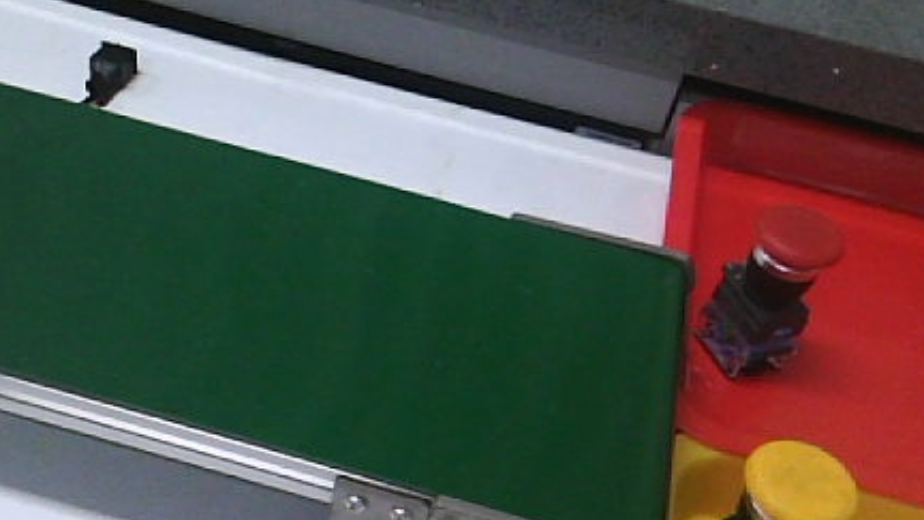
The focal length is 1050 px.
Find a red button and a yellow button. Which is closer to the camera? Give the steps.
Red button: at (801, 236), depth ≈ 44.0 cm
Yellow button: at (801, 488), depth ≈ 35.3 cm
Depths: 35.3 < 44.0
Closer to the camera: yellow button
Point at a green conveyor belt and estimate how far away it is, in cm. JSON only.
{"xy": [366, 328], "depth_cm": 39.3}
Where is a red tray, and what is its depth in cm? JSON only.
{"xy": [918, 379], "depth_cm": 49.9}
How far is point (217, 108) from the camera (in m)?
0.59
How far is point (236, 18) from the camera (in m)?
0.63
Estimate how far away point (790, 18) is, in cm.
52.8
